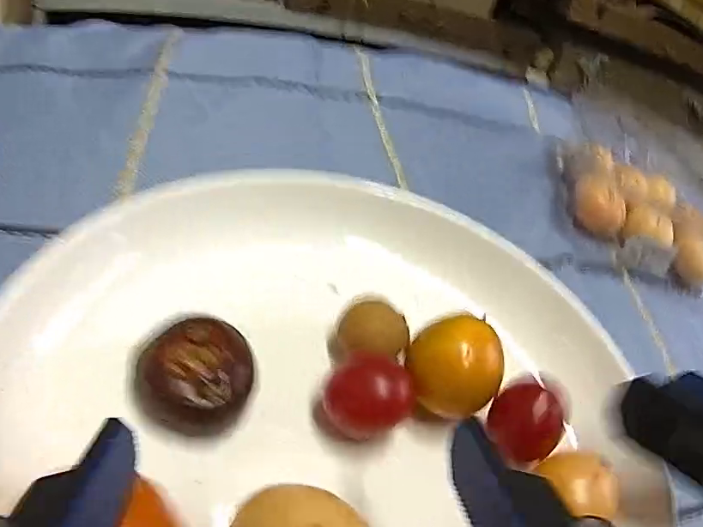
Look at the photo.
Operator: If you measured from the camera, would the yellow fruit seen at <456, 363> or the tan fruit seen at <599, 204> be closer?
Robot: yellow fruit
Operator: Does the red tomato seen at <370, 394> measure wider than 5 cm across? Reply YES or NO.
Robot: NO.
